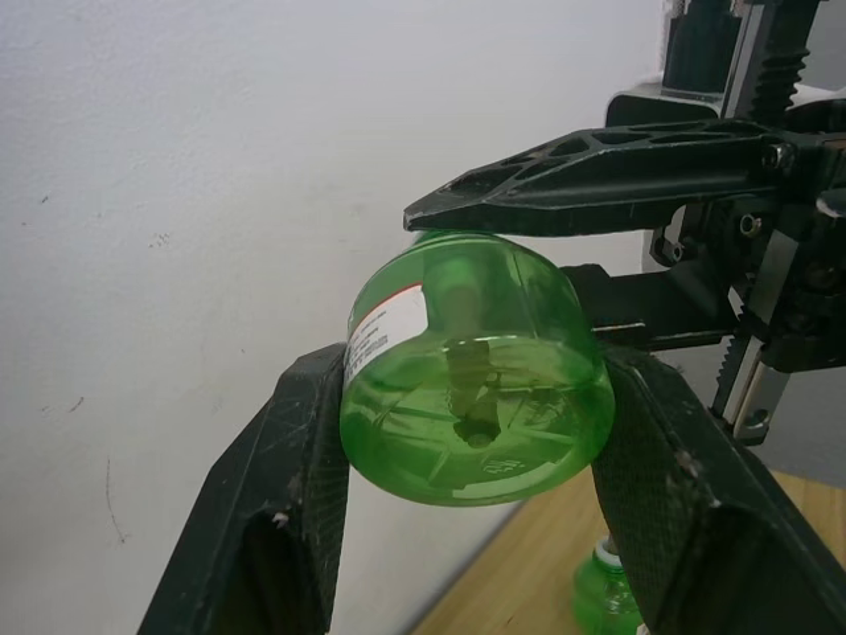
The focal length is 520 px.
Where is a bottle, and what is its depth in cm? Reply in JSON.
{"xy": [477, 402], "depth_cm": 7.4}
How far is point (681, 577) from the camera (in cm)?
6.2
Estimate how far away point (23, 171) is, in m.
0.15
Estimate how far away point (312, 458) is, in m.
0.07
